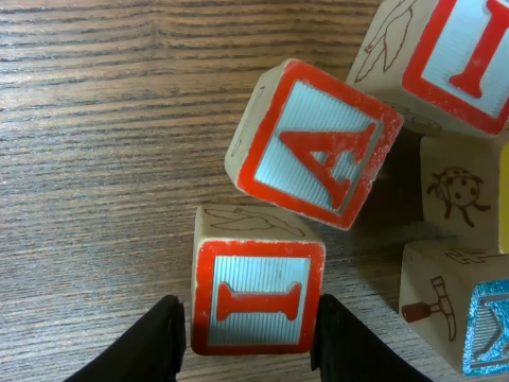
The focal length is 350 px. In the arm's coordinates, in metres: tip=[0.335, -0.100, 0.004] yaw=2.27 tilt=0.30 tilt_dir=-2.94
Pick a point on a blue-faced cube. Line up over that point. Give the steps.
Blue-faced cube: pixel (480, 296)
Where the gripper would land: (248, 313)
Gap right in the picture ≈ 0.060 m
Gap up in the picture ≈ 0.007 m
Picture right, in the arm's axes = (cos(yaw), sin(yaw)) = (cos(2.27), sin(2.27)) = (-0.644, 0.765)
Picture up, in the arm's axes = (-sin(yaw), cos(yaw)) = (-0.765, -0.644)
Move = gap right × picture right + gap up × picture up = 0.060 × (-0.644, 0.765) + 0.007 × (-0.765, -0.644) = (-0.044, 0.041) m
New position = tip + move = (0.335, -0.100) + (-0.044, 0.041) = (0.291, -0.059) m
Length of the move = √((-0.044)² + 0.041²) = 0.060 m
Already lined up (within 0.02 m)? 0.060 ≥ 0.02, so no
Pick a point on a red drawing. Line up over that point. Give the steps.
Red drawing: pixel (235, 302)
Where the gripper would land: (248, 313)
Gap right in the picture ≈ -0.005 m
Gap up in the picture ≈ 0.011 m
Picture right, in the arm's axes = (cos(yaw), sin(yaw)) = (cos(2.27), sin(2.27)) = (-0.644, 0.765)
Picture up, in the arm's axes = (-sin(yaw), cos(yaw)) = (-0.765, -0.644)
Move = gap right × picture right + gap up × picture up = -0.005 × (-0.644, 0.765) + 0.011 × (-0.765, -0.644) = (-0.005, -0.011) m
New position = tip + move = (0.335, -0.100) + (-0.005, -0.011) = (0.330, -0.111) m
Length of the move = √((-0.005)² + (-0.011)²) = 0.012 m
Already lined up (within 0.02 m)? 0.012 < 0.02, so yes
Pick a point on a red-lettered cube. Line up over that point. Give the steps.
Red-lettered cube: pixel (450, 54)
Where the gripper would land: (248, 313)
Gap right in the picture ≈ 0.041 m
Gap up in the picture ≈ 0.066 m
Picture right, in the arm's axes = (cos(yaw), sin(yaw)) = (cos(2.27), sin(2.27)) = (-0.644, 0.765)
Picture up, in the arm's axes = (-sin(yaw), cos(yaw)) = (-0.765, -0.644)
Move = gap right × picture right + gap up × picture up = 0.041 × (-0.644, 0.765) + 0.066 × (-0.765, -0.644) = (-0.077, -0.011) m
New position = tip + move = (0.335, -0.100) + (-0.077, -0.011) = (0.258, -0.111) m
Length of the move = √((-0.077)² + (-0.011)²) = 0.078 m
Already lined up (within 0.02 m)? 0.078 ≥ 0.02, so no
